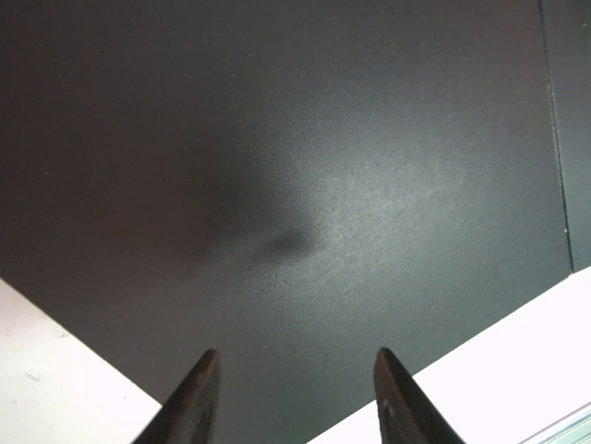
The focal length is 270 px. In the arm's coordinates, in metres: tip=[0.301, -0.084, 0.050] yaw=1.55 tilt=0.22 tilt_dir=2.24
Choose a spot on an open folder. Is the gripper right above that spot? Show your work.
Open folder: pixel (281, 143)
Spot straight below the gripper: (276, 298)
Offset right in the image: about 0.003 m
Offset up in the image: about 0.069 m
Image right, in the arm's axes = (cos(yaw), sin(yaw)) = (cos(1.55), sin(1.55)) = (0.021, 1.000)
Image up, in the arm's axes = (-sin(yaw), cos(yaw)) = (-1.000, 0.021)
Move = offset right * image right + offset up * image up = 0.003 * (0.021, 1.000) + 0.069 * (-1.000, 0.021) = (-0.069, 0.004) m
New position = tip + move = (0.301, -0.084) + (-0.069, 0.004) = (0.232, -0.080) m
Distance to move = sqrt((-0.069)^2 + 0.004^2) = 0.069 m
Lined up (within 0.02 m)? 0.069 >= 0.02, so no
